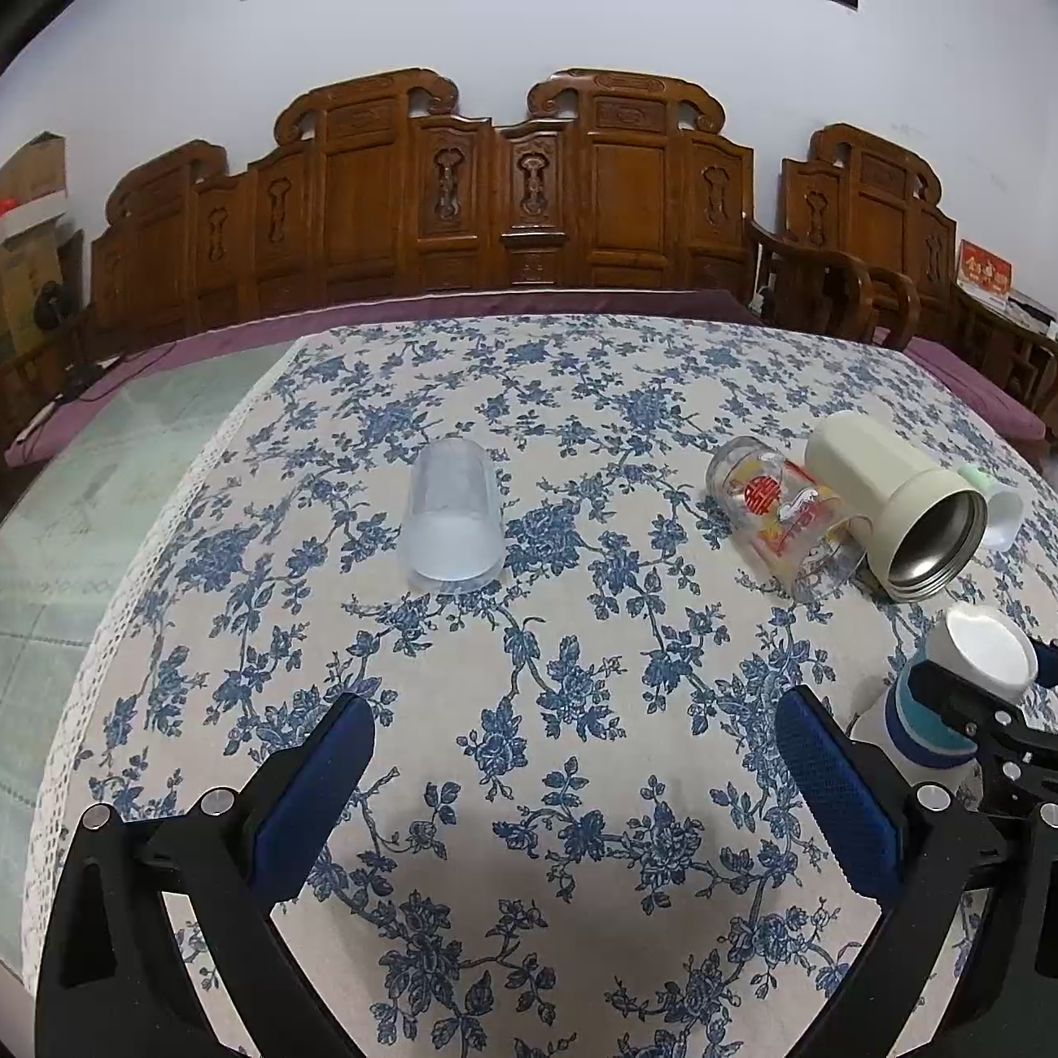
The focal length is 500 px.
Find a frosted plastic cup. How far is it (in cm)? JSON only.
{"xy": [452, 541], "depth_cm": 26.3}
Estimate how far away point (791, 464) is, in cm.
29.0
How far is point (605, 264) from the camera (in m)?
1.15
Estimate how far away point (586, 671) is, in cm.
24.5
